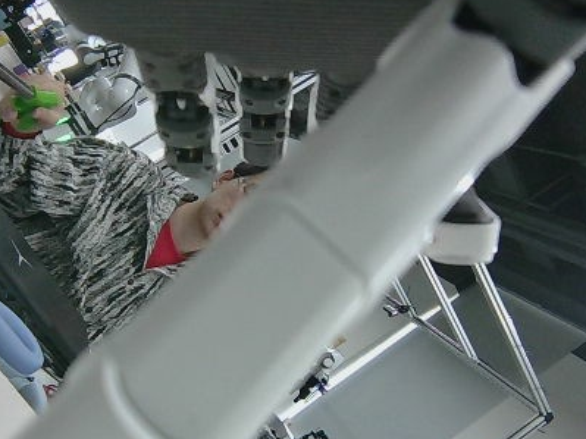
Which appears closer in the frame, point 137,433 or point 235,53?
point 137,433

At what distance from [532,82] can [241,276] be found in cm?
3.7

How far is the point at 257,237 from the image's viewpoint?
66 millimetres

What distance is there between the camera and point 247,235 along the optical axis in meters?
0.067

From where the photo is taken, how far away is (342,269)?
2.58 inches

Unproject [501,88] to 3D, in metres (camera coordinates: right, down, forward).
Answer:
(0.021, -0.013, 0.070)

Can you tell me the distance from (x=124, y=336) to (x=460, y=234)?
7.2cm

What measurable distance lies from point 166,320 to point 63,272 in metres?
1.231

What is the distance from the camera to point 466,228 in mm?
120

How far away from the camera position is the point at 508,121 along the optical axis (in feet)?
0.237

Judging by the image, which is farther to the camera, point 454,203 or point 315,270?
point 454,203

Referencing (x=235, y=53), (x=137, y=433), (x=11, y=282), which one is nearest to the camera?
(x=137, y=433)

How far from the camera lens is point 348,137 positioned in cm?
6.9

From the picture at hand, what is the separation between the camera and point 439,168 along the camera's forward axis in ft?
0.225

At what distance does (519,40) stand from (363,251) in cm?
2.7

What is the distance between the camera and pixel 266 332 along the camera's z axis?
64 mm

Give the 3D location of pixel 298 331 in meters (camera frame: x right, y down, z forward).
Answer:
(0.001, 0.011, 0.065)

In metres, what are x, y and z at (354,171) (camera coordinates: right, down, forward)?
(0.006, -0.005, 0.067)

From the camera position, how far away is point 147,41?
0.311ft

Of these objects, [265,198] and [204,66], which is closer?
[265,198]

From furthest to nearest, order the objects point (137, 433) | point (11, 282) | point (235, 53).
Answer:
point (11, 282)
point (235, 53)
point (137, 433)
